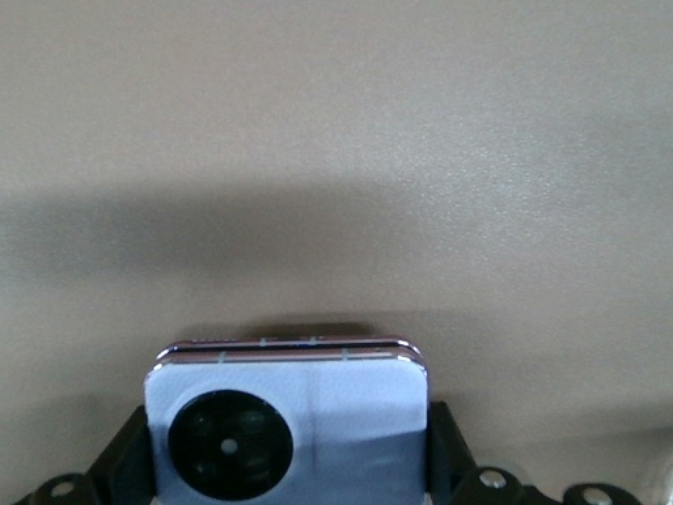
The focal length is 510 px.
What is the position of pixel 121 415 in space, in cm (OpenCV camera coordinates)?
(-7.2, 5.4, 16.9)

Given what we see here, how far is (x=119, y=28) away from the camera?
16.0 cm

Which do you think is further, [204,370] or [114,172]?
[114,172]

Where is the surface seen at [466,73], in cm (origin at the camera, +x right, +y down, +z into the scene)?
(4.2, -5.8, 16.2)

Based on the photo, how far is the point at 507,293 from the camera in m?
0.17

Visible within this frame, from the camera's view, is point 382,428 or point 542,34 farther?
point 542,34

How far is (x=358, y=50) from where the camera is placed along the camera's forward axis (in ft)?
0.53

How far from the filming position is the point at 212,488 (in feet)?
0.44

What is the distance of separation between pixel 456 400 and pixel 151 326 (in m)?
0.10

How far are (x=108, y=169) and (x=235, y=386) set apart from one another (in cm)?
8.5

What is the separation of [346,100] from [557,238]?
3.24 inches

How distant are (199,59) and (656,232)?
159 mm

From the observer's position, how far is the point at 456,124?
163 mm

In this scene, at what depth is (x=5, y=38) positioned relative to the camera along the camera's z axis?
16.0 cm

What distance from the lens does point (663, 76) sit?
0.533ft

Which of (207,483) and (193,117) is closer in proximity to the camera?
(207,483)

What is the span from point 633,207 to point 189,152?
0.15 m

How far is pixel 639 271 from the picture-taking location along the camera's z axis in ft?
0.55

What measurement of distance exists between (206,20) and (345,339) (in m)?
0.11

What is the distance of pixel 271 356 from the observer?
0.437ft

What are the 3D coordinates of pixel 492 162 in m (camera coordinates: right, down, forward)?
(0.051, -0.029, 0.164)
